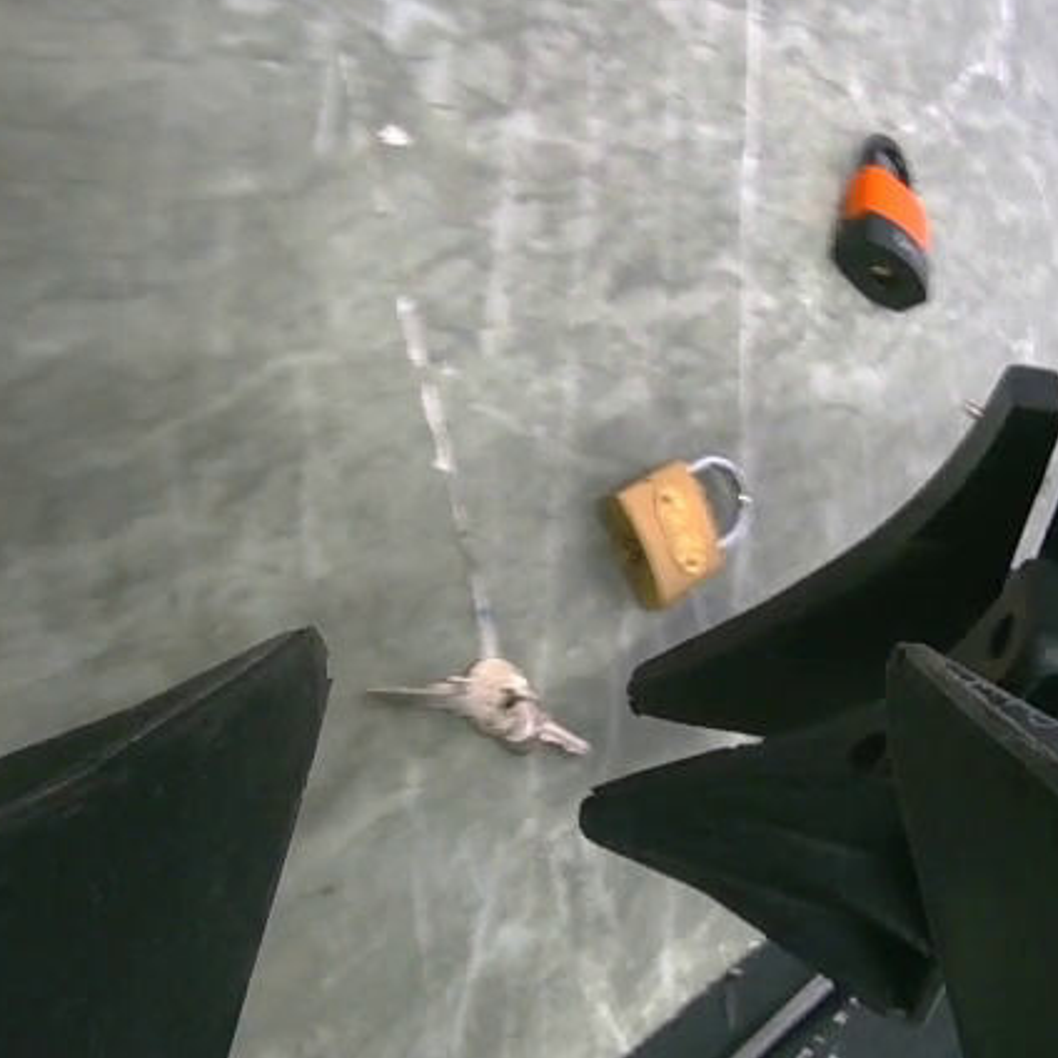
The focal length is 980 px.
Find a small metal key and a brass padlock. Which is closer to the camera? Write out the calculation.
Small metal key: at (492, 699), depth ≈ 25.2 cm
Brass padlock: at (660, 520), depth ≈ 28.5 cm
Depths: 25.2 < 28.5
Closer to the camera: small metal key
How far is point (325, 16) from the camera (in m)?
0.24
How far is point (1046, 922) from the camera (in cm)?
8.9
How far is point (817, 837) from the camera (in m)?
0.18
